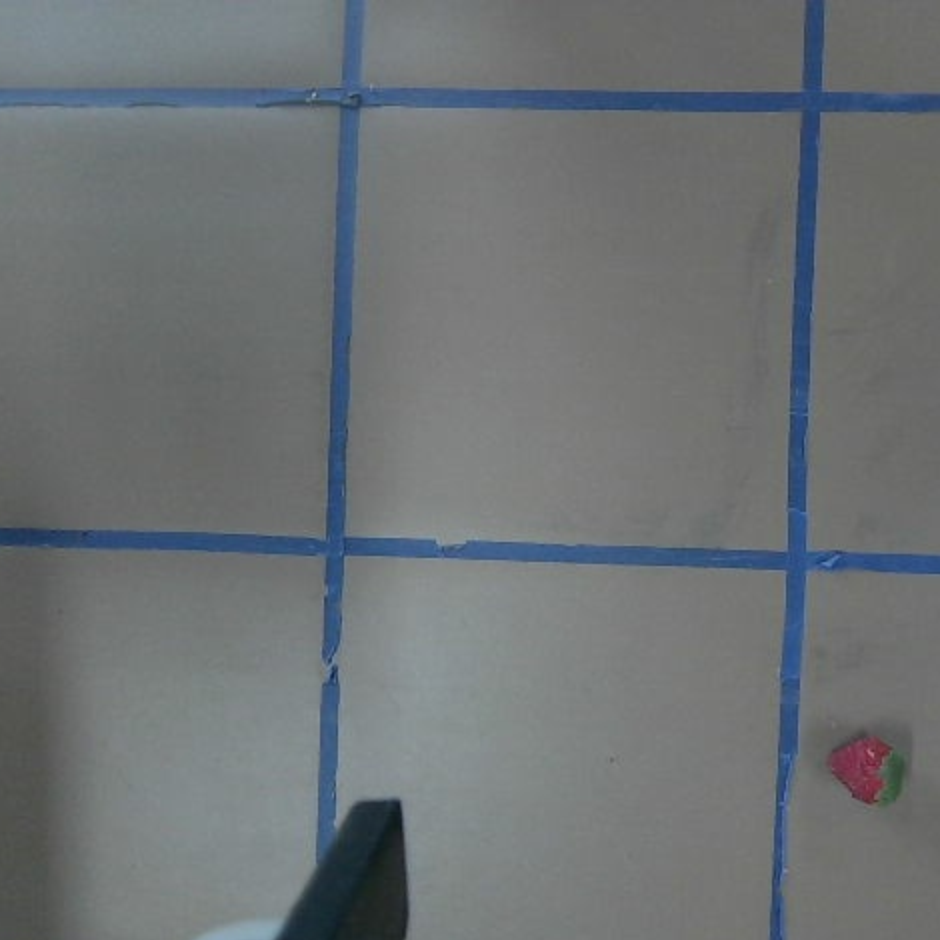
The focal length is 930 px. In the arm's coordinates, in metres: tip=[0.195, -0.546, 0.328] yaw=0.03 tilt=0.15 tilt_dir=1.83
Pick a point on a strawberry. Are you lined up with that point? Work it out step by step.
Strawberry: at (869, 765)
Where the gripper would land: (665, 621)
Gap right in the picture ~ 0.099 m
Gap up in the picture ~ -0.071 m
Picture right, in the arm's axes = (cos(yaw), sin(yaw)) = (cos(0.03), sin(0.03)) = (1.000, 0.030)
Picture up, in the arm's axes = (-sin(yaw), cos(yaw)) = (-0.030, 1.000)
Move = gap right * picture right + gap up * picture up = 0.099 * (1.000, 0.030) + (-0.071) * (-0.030, 1.000) = (0.101, -0.068) m
Goal = tip + move = (0.195, -0.546) + (0.101, -0.068) = (0.296, -0.614) m
Length of the move = sqrt(0.101**2 + (-0.068)**2) = 0.122 m
Lined up (within 0.02 m)? 0.122 >= 0.02, so no
